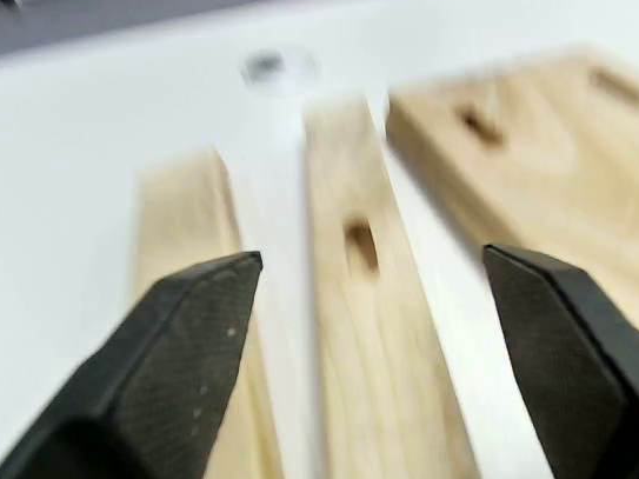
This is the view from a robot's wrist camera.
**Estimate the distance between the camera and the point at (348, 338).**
approximately 0.131 m

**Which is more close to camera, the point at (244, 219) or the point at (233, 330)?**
the point at (233, 330)

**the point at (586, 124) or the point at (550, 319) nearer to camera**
the point at (550, 319)

